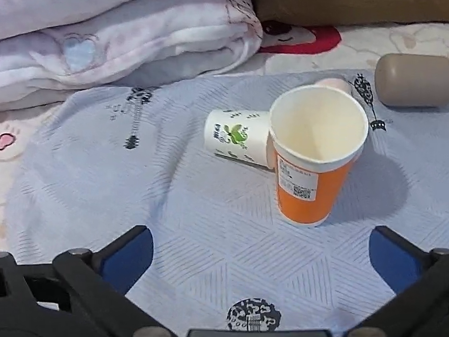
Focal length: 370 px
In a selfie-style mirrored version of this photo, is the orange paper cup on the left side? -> yes
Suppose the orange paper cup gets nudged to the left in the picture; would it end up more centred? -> yes
